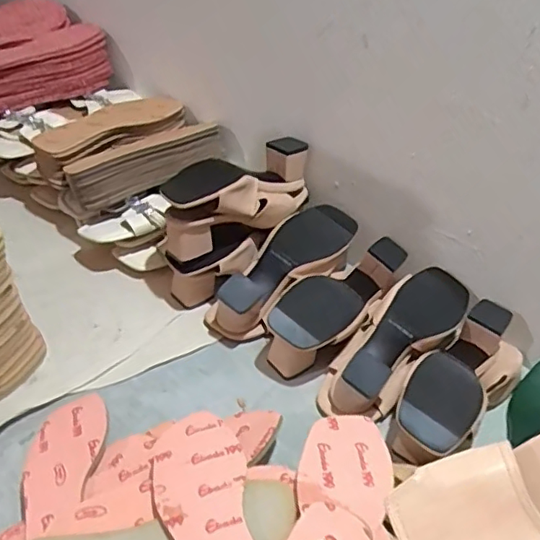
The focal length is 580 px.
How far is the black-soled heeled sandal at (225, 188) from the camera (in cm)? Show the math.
Edge pixels: (160, 192), (307, 150)
Real span ≈ 20.5 cm
Span in pixels = sqrt((307 - 160)^2 + (192 - 150)^2) = 153 px
Depth = focal length * real span / span in pixels = 580 * 20.5 / 153 = 77.7 cm
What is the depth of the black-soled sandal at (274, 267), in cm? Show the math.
Edge pixels: (208, 328), (347, 214)
Real span ≈ 24.3 cm
Span in pixels = sqrt((347 - 208)^2 + (328 - 214)^2) = 180 px
Depth = focal length * real span / span in pixels = 580 * 24.3 / 180 = 78.3 cm
